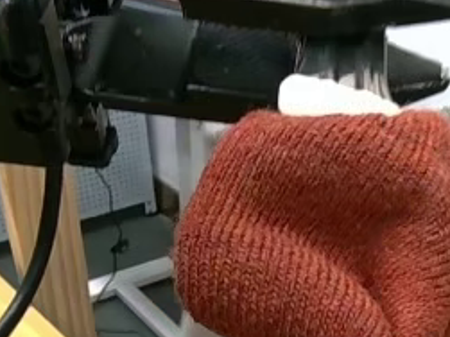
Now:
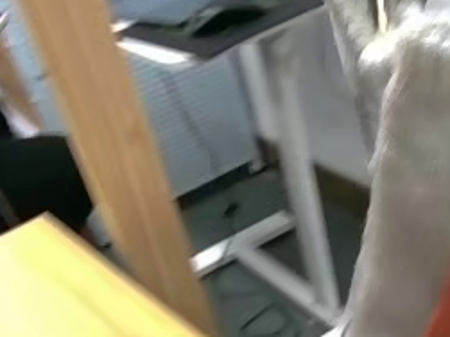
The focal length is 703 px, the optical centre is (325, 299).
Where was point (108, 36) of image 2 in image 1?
hidden
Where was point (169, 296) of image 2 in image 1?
[59, 318]
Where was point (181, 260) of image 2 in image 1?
[79, 289]
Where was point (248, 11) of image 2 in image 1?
hidden
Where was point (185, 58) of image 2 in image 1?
hidden
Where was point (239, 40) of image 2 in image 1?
hidden
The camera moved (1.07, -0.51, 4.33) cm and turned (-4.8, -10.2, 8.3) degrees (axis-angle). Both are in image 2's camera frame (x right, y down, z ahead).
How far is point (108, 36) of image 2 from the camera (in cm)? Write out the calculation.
Same point in image 1: hidden, so can't triangulate
Depth: about 40.7 cm
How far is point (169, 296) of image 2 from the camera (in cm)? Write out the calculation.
Same point in image 1: (59, 318)
Lens distortion: small
Without the rotation = (59, 318) rotated by (4.8, 10.2, -8.3) degrees = (195, 287)
Shift in x = 195 - 169 = 26 px
Pixels from centre = 195 - 325 = -130 px
Depth = (focal length * move right - pixels from centre * move ahead) / shift = (703 * 1.07 - (-130) * 4.33) / 26 = (752.21 - (-562.9)) / 26 = 1315.11 / 26 = 50.6 cm
